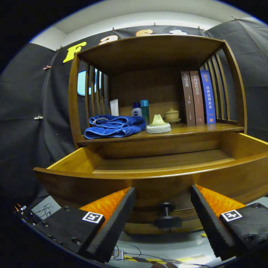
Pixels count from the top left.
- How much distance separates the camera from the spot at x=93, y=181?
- 14.2 centimetres.
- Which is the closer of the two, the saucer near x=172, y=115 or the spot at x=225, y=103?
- The spot at x=225, y=103.
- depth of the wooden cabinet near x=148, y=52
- 39.4 centimetres.
